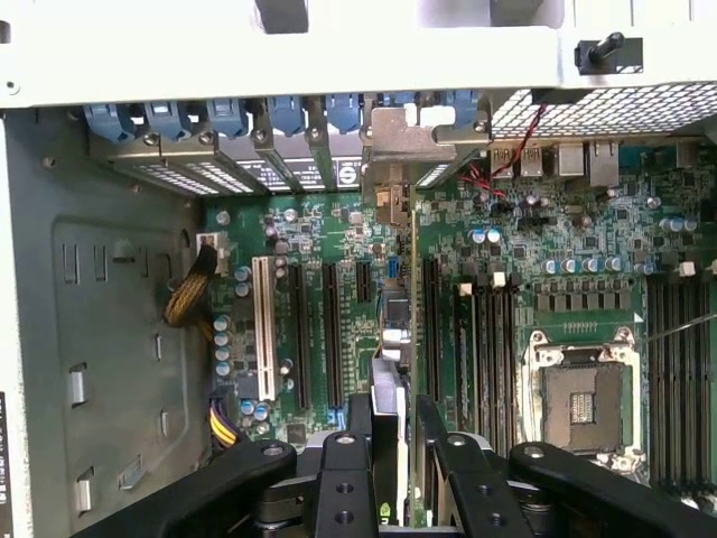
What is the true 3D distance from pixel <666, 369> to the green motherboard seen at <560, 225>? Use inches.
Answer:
Straight line: 4.5 inches.
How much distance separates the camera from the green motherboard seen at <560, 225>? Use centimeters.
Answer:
It's about 27.5 centimeters away.
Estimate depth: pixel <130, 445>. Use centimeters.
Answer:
Maybe 18.6 centimeters.
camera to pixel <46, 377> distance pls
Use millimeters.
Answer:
Around 138 millimeters.
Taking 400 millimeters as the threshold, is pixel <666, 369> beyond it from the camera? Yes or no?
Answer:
No.
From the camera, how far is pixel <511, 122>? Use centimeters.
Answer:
The depth is 20.7 centimeters.
